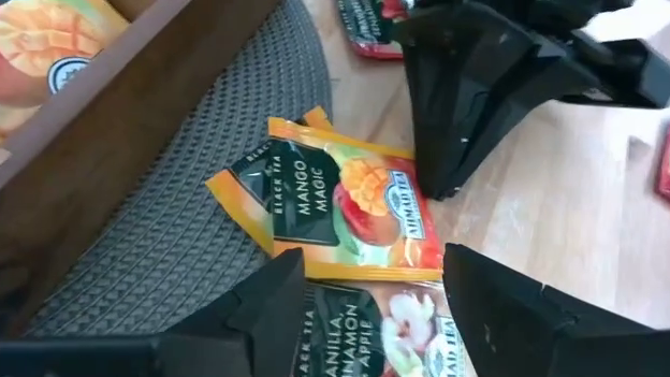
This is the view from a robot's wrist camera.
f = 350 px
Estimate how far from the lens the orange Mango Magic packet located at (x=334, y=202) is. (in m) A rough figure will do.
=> ~0.14 m
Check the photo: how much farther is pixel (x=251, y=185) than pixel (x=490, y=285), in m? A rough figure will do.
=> ~0.06 m
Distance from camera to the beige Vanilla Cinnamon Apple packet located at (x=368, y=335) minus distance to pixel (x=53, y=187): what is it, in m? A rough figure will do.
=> ~0.03 m
